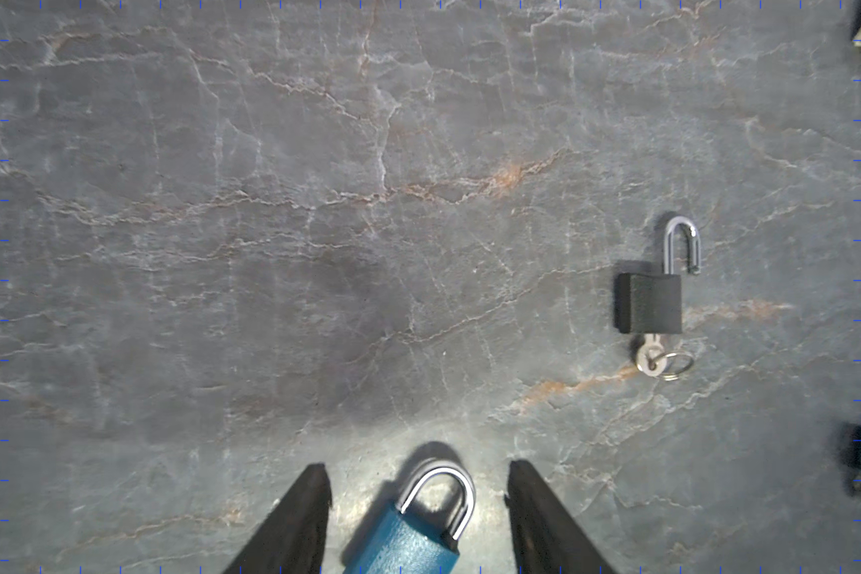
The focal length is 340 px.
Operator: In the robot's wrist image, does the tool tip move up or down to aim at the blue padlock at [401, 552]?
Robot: Down
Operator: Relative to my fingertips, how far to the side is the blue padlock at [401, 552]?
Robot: Left 0.3 centimeters
